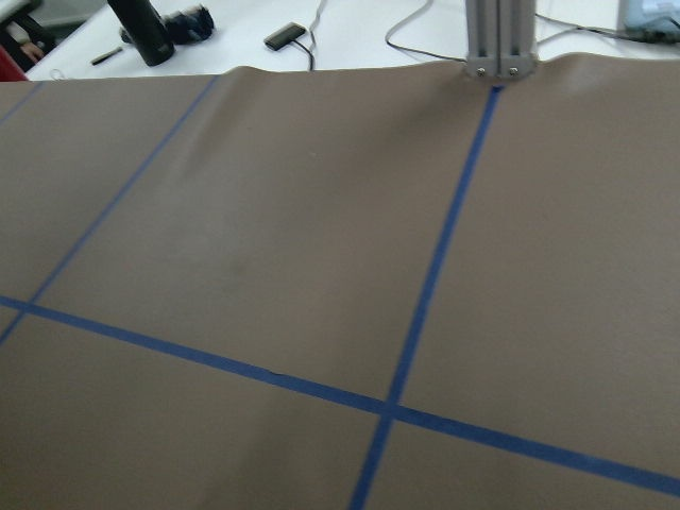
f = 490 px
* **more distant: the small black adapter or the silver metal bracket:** the small black adapter
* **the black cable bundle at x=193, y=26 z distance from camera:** 102.0 centimetres
